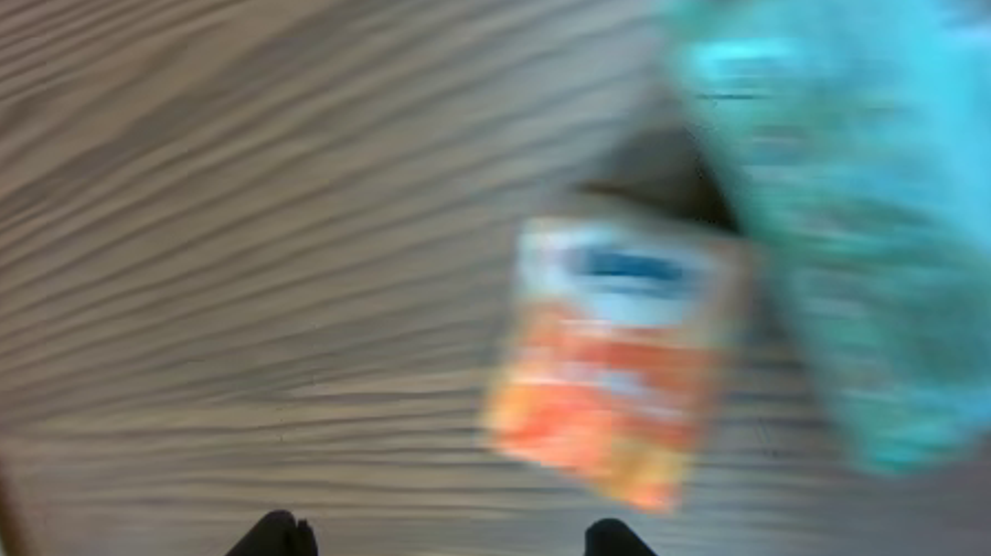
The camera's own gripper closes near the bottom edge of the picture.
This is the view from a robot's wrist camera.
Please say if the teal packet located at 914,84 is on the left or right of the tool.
Right.
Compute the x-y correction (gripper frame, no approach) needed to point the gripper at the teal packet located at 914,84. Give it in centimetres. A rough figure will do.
It's 9 cm to the right and 5 cm up.
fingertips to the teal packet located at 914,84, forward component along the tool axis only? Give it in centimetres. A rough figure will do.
Something like 7 cm.
